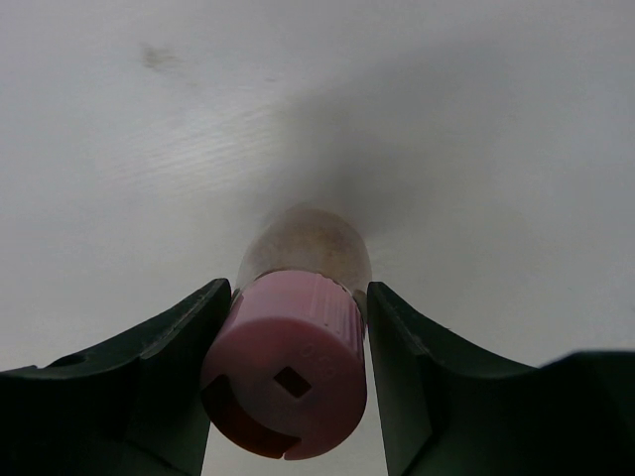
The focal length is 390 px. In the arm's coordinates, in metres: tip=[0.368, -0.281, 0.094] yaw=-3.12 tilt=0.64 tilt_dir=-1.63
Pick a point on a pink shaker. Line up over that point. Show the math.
Pink shaker: pixel (283, 376)
Spot straight below the gripper: (298, 289)
Error right in the image ≈ -0.005 m
Error up in the image ≈ -0.006 m
Image right, in the arm's axes = (cos(yaw), sin(yaw)) = (cos(-3.12), sin(-3.12)) = (-1.000, -0.022)
Image up, in the arm's axes = (-sin(yaw), cos(yaw)) = (0.022, -1.000)
Move = error right · image right + error up · image up = -0.005 · (-1.000, -0.022) + (-0.006) · (0.022, -1.000) = (0.005, 0.006) m
New position = tip + move = (0.368, -0.281) + (0.005, 0.006) = (0.373, -0.275) m
Distance to move = √(0.005² + 0.006²) = 0.008 m
Lined up before moving (within 0.02 m)? 0.008 < 0.02, so yes
